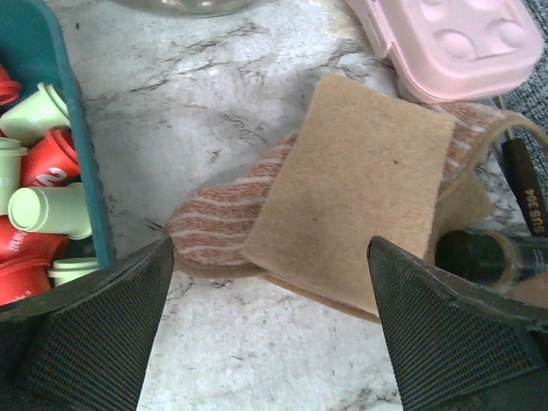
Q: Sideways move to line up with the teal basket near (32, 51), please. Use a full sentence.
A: The TCP must translate sideways to align with the teal basket near (32, 51), by 17 centimetres to the left.
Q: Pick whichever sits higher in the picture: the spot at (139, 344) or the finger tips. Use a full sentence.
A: In the picture, the finger tips appear higher than the spot at (139, 344).
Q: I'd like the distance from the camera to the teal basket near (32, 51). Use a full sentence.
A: The teal basket near (32, 51) appears at a camera distance of 24 centimetres.
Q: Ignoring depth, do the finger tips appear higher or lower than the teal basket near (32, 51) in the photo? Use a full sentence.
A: The finger tips are lower in the photo.
